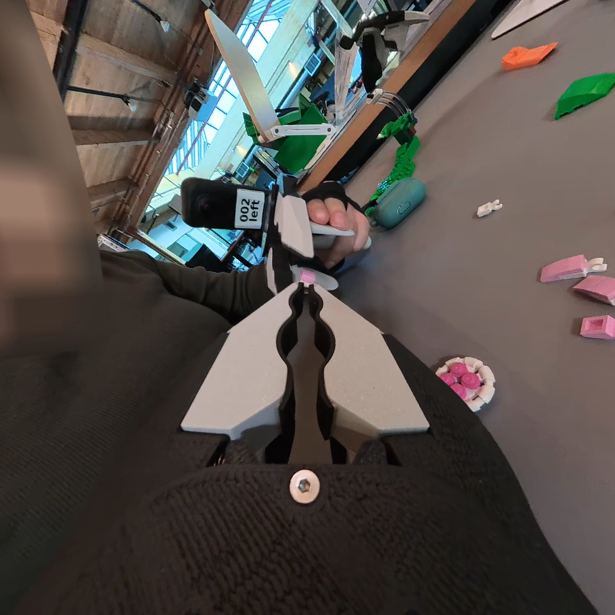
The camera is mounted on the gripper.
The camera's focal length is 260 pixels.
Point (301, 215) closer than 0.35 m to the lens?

yes

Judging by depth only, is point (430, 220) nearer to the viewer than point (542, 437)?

no

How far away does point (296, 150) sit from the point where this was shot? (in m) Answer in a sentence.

It's 0.89 m away.

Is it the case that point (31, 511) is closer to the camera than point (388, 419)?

no

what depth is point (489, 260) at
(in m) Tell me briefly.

Around 0.16 m.

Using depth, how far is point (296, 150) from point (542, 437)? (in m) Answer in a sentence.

The distance is about 1.00 m.

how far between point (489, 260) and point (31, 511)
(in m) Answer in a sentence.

I'd say 0.33 m.

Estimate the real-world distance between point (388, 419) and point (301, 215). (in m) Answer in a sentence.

That's roughly 0.14 m.

